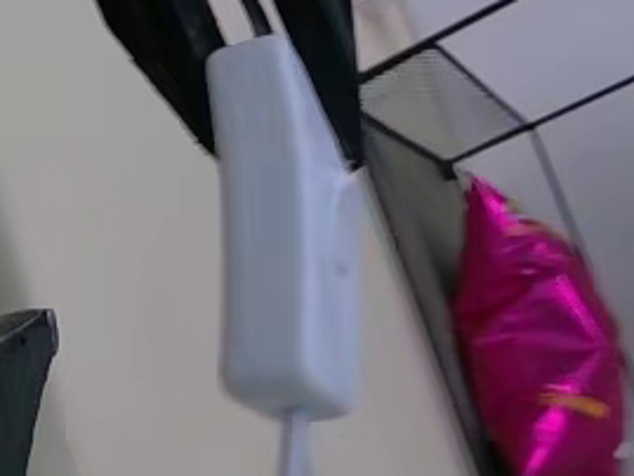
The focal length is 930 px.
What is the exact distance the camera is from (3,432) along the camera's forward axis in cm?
8.6

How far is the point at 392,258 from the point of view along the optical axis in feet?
1.718

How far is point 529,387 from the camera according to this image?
517 mm

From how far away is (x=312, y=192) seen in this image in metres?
0.135

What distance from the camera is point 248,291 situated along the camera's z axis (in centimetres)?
12.9

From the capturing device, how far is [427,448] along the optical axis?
1.494 ft

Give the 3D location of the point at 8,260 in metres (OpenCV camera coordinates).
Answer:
(-0.082, 0.006, 0.245)

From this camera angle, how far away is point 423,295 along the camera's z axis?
1.772ft

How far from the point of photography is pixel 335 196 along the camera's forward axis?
0.145m

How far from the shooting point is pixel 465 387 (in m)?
0.538
